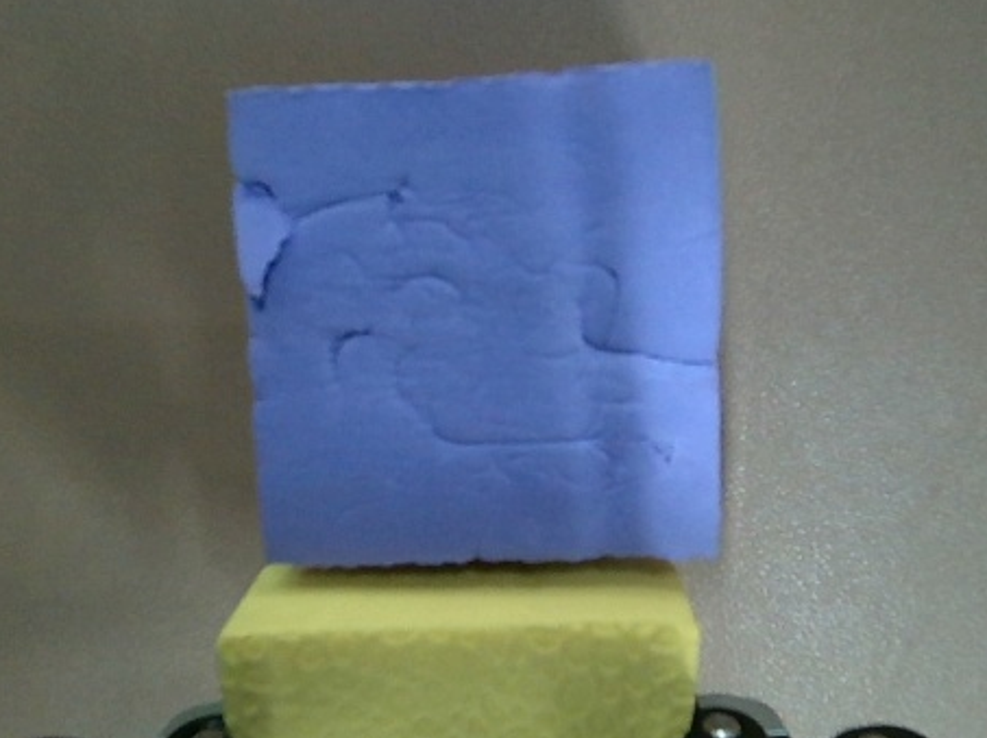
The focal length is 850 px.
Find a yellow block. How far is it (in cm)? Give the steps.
Position in the image: (441, 710)
Edge pixels: (227, 709), (691, 709)
Span in pixels = 691 - 227 = 464 px
Real span: about 5.8 cm
Distance = focal length * real span / span in pixels = 850 * 5.8 / 464 = 10.6 cm
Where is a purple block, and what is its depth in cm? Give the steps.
Position in the image: (480, 257)
Edge pixels: (471, 79), (493, 560)
Span in pixels = sqrt((493 - 471)^2 + (560 - 79)^2) = 482 px
Real span: about 5.9 cm
Distance = focal length * real span / span in pixels = 850 * 5.9 / 482 = 10.4 cm
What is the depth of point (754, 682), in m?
0.170
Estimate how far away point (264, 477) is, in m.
0.107
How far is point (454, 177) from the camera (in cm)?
10.0
